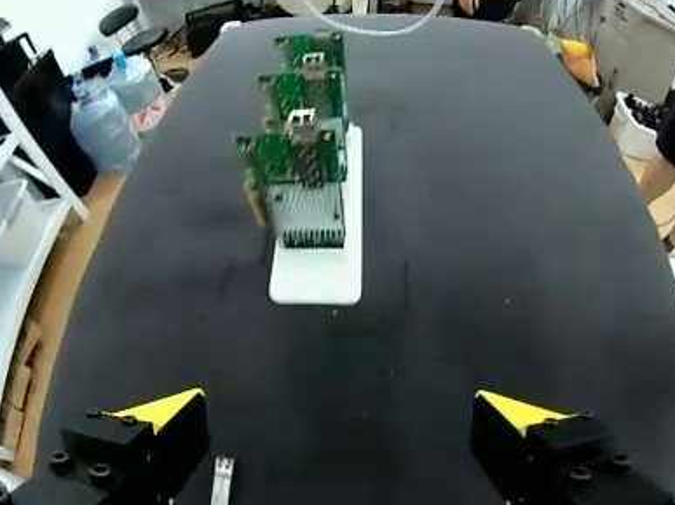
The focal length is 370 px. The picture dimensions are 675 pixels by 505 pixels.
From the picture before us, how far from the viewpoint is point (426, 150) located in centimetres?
40.8

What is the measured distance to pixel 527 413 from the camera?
8.2cm

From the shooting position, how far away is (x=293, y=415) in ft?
0.855

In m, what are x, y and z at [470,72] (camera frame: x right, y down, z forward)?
(0.210, -0.288, 0.506)

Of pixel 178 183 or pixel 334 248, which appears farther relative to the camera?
pixel 178 183

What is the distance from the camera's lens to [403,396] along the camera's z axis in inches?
10.39

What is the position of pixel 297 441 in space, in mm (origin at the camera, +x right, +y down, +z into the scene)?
(-30, 142, 250)

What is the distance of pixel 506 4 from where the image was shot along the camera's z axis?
58.82 inches

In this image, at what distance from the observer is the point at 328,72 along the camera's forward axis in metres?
0.250

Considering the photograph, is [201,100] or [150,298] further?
[201,100]

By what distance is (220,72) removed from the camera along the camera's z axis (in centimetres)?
55.4

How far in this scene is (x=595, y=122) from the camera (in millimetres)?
437

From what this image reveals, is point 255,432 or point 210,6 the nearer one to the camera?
point 255,432

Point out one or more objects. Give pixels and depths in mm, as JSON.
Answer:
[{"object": "silvery metal network port cage", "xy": [306, 157], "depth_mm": 220}, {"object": "module", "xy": [220, 490], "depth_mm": 222}]

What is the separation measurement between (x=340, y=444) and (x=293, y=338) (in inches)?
3.77

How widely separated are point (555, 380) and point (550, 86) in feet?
1.580

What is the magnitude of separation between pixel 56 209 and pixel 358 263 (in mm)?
1590

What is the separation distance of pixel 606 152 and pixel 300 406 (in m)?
0.503
